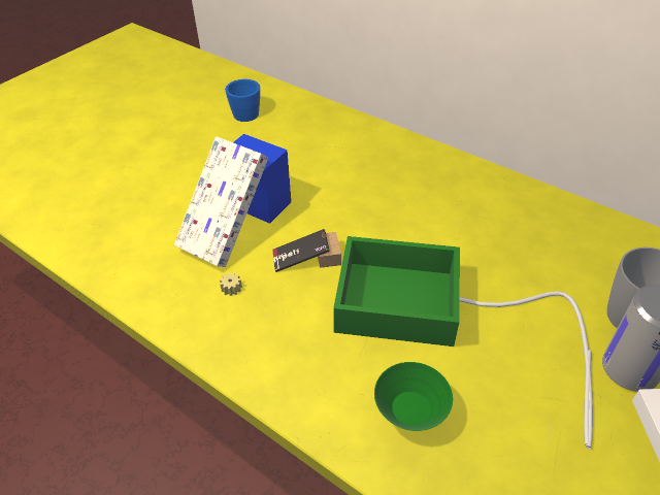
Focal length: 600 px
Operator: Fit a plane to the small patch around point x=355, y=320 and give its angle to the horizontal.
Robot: ~90°
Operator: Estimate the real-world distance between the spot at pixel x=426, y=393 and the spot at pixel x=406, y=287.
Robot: ~0.168 m
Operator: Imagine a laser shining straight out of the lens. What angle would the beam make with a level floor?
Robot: ~45°
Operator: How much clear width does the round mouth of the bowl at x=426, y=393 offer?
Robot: ~0.085 m
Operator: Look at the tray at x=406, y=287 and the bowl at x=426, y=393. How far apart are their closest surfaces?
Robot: ~0.052 m
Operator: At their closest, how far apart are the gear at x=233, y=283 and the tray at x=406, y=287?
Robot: ~0.136 m
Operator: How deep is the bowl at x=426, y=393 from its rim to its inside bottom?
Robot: ~0.029 m
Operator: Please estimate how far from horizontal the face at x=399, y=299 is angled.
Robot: ~0°
